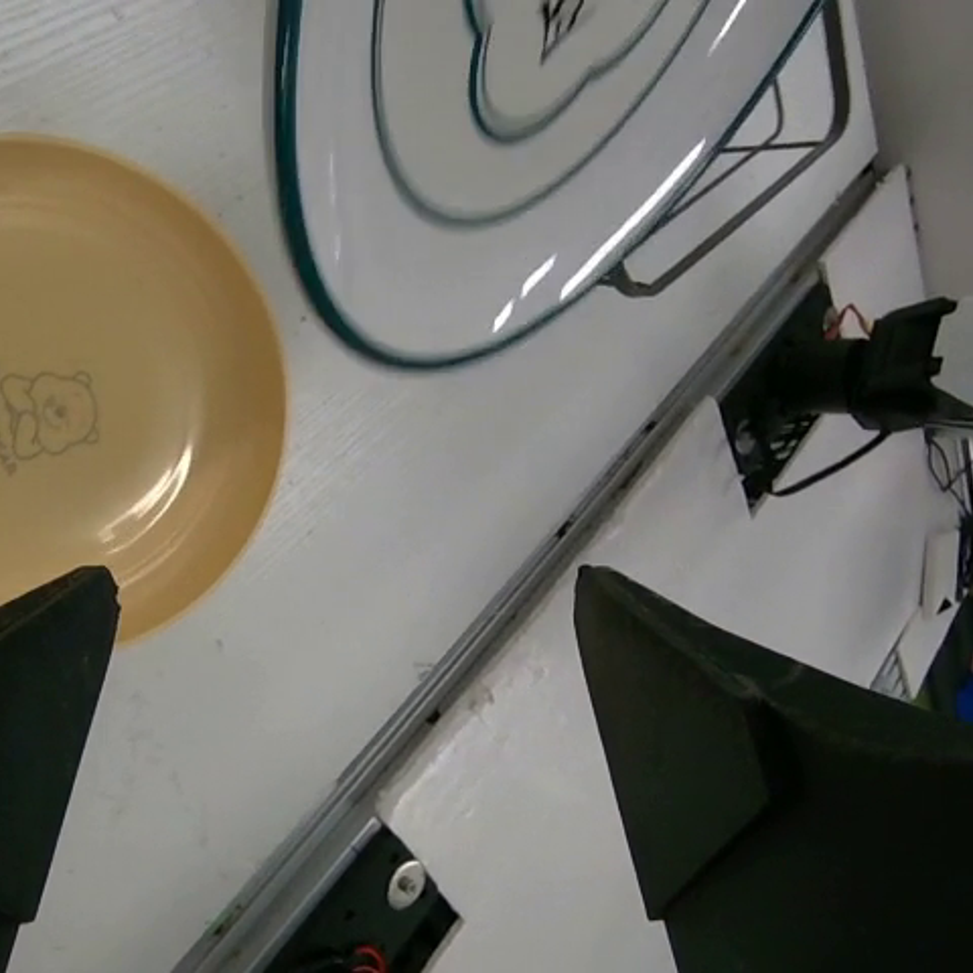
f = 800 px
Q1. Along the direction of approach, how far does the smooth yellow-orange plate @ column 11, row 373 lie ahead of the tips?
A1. about 148mm

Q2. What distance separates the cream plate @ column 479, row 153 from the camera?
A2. about 442mm

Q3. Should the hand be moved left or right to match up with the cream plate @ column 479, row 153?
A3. right

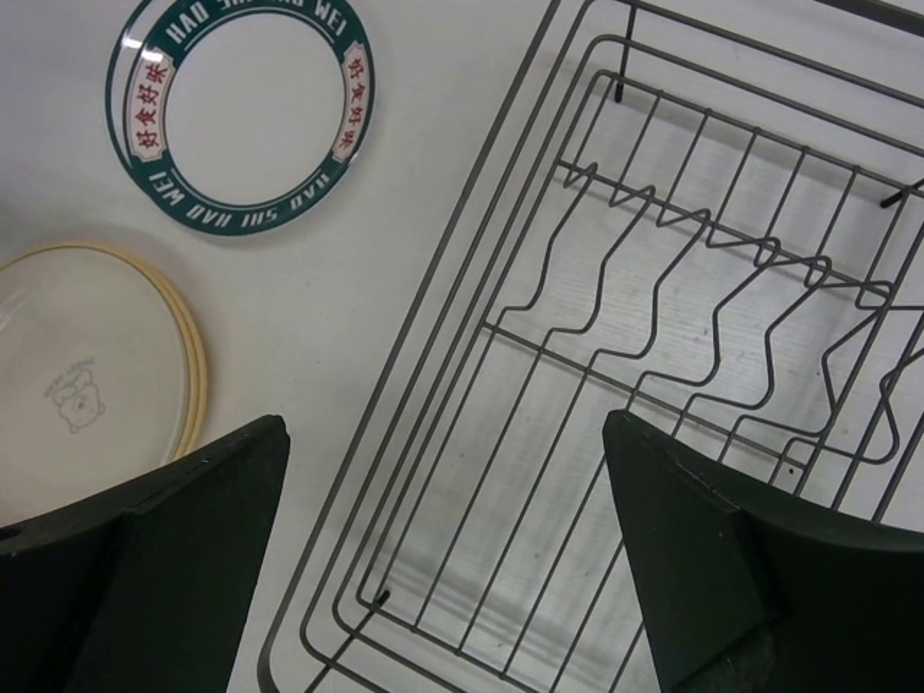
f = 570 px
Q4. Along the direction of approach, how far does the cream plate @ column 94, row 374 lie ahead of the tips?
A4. about 164mm

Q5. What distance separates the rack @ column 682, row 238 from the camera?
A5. about 354mm

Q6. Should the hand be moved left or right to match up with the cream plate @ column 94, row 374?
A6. left

